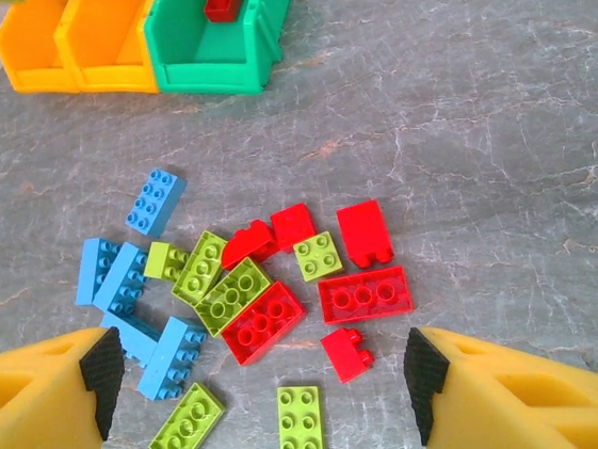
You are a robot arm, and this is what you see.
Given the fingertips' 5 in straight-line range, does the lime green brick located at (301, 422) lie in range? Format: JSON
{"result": false}
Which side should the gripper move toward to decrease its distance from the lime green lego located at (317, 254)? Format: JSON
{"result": "right"}
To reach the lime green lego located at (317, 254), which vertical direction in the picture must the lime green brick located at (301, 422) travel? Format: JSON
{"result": "up"}
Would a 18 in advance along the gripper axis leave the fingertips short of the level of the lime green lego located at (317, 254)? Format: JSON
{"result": false}
